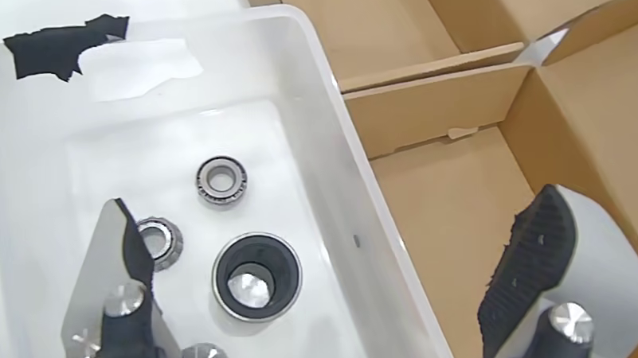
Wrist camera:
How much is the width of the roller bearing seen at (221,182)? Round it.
4 centimetres or so.

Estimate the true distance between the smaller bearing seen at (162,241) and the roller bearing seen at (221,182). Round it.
Roughly 6 centimetres in a straight line.

